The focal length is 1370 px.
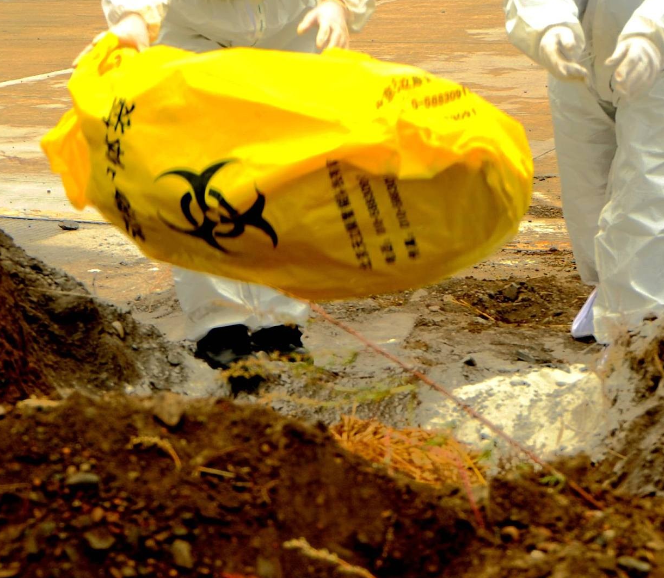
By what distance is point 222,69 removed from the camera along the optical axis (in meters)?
2.90

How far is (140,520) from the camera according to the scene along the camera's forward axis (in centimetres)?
221

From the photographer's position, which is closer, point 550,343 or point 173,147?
point 173,147

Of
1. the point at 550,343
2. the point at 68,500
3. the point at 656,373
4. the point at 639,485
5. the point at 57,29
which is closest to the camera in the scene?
the point at 68,500

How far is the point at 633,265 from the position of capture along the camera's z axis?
13.3ft

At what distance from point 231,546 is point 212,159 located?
0.96 meters

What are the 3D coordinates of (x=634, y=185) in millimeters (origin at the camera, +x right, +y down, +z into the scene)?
(892, -303, 3997)

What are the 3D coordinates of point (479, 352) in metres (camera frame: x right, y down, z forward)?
(0.46, 0.20, 4.30)

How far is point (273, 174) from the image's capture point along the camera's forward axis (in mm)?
2783

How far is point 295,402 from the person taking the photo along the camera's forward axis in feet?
12.6

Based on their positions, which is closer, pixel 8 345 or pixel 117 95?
pixel 117 95

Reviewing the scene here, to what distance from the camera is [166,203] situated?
9.67 feet

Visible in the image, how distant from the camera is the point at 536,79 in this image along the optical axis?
8.72 m

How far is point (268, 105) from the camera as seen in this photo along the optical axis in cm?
282

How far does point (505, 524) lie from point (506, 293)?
105 inches

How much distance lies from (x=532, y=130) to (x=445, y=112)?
454cm

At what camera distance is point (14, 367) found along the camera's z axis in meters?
3.64

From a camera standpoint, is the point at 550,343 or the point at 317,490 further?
the point at 550,343

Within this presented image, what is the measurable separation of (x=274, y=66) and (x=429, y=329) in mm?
1818

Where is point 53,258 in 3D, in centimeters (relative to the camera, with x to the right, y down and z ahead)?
(-106, -12, 535)

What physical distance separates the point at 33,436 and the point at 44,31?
9887 mm

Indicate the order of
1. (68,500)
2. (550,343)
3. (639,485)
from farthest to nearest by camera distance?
(550,343)
(639,485)
(68,500)

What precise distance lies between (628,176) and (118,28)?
1551 mm
